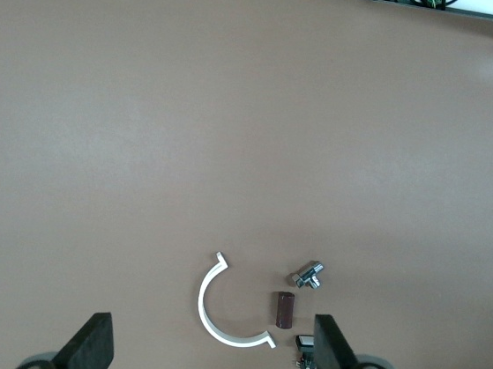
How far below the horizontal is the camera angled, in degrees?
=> approx. 85°
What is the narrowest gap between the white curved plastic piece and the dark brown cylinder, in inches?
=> approx. 0.9 inches
